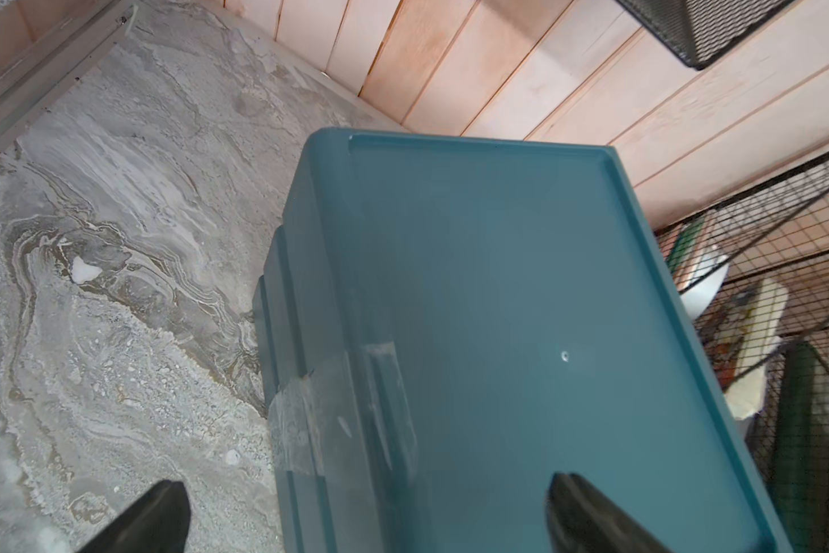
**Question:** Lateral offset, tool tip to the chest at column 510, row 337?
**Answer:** right 0.055 m

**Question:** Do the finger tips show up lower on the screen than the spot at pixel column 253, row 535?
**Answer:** no

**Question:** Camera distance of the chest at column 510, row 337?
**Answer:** ~0.149 m

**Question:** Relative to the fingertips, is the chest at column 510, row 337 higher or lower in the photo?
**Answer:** higher

